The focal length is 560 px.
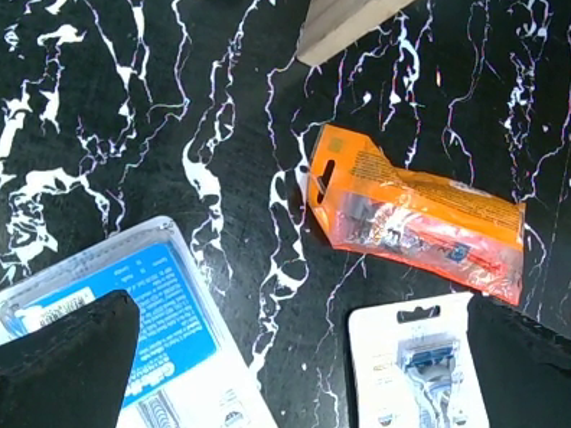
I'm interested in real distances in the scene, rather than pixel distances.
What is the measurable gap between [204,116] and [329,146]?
7.8cm

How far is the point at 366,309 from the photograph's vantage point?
35.6cm

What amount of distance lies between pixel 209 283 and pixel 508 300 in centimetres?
20.9

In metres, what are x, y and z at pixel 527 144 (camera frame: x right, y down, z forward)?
(0.181, -0.052, 0.414)

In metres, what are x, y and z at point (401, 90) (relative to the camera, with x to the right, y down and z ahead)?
(0.078, -0.083, 0.377)

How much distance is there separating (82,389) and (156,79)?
0.236 m

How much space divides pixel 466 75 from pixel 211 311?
0.796 ft

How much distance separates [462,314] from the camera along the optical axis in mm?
383

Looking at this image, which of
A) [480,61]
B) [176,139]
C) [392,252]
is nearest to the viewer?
[176,139]

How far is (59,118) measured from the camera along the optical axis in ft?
0.987

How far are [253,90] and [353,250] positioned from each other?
11.5 cm

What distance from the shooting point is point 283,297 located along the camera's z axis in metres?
0.340

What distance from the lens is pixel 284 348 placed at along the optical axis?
0.339 metres

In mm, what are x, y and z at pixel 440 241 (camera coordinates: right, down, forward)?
(99, 17, 353)

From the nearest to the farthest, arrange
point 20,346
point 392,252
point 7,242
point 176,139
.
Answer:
1. point 20,346
2. point 7,242
3. point 176,139
4. point 392,252

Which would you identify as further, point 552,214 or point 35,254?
point 552,214

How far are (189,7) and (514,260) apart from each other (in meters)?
0.263

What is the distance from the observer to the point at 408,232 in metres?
0.345

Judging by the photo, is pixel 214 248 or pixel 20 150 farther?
pixel 214 248

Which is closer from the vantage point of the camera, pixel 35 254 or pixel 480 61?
pixel 35 254

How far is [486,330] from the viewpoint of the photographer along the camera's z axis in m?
0.134

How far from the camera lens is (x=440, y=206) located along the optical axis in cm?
34.8

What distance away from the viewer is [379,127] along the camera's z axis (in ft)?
1.212
